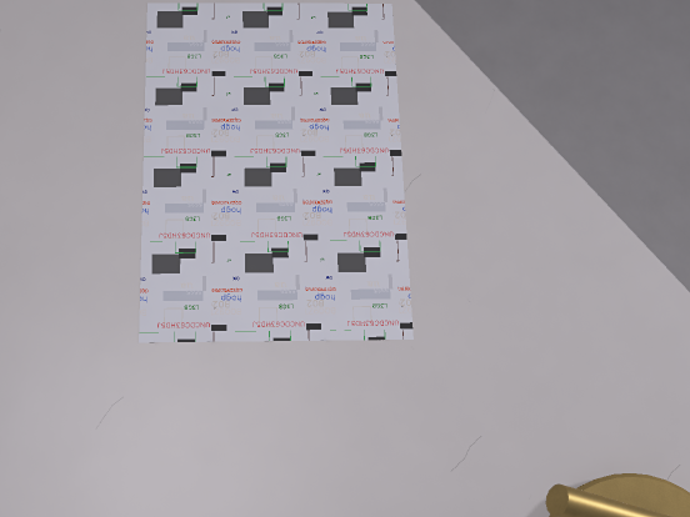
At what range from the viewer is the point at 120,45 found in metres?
0.833

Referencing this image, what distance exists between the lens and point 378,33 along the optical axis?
33.84 inches

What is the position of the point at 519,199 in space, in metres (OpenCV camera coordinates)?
(0.141, -0.048, 0.824)

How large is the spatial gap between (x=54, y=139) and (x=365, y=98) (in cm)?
25.8

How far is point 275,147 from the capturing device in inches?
32.17

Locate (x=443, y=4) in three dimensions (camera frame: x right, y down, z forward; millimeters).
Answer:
(177, -460, 1830)

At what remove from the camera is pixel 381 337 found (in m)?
0.776

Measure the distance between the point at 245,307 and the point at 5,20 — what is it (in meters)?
0.323

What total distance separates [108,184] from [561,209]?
366 millimetres

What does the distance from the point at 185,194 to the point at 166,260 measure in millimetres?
57

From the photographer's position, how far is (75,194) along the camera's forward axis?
2.586 feet

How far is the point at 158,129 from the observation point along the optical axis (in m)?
0.812

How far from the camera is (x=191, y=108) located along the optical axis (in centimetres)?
82.1

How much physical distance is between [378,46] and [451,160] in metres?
0.119

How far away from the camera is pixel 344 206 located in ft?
2.648

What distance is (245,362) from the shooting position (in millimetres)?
760

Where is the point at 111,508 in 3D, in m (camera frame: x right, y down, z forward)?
(-0.168, 0.181, 0.717)
